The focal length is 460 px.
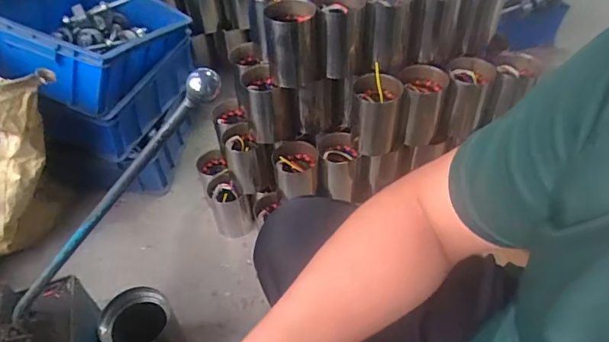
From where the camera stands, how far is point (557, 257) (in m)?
0.280

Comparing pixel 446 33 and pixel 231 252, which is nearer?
pixel 446 33

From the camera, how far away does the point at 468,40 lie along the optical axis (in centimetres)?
91.4

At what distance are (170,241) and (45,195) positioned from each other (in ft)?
1.145

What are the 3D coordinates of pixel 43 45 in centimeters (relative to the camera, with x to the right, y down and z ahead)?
(-50.6, -24.3, 88.2)

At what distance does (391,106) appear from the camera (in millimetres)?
841

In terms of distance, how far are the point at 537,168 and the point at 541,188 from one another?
0.044 feet

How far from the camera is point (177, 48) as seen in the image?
1222 mm

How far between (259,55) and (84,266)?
2.106 ft

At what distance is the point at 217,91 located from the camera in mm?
371

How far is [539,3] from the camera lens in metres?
1.494

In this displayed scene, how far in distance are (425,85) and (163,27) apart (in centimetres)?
66.1

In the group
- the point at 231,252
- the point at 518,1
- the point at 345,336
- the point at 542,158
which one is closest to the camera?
the point at 542,158

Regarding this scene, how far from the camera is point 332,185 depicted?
3.259 feet

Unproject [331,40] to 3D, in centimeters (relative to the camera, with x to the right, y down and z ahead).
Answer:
(5.0, -24.0, 83.9)

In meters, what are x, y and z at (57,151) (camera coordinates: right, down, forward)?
(-0.585, -0.046, 1.079)

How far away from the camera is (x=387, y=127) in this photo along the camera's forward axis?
879mm

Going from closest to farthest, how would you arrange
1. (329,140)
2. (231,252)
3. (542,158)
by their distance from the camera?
(542,158) → (329,140) → (231,252)

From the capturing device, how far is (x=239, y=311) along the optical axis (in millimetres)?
974

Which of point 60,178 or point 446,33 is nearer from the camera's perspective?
point 446,33

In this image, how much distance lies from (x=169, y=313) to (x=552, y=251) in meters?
0.706

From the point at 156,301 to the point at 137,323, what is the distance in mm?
49

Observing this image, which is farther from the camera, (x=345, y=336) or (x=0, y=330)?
(x=0, y=330)
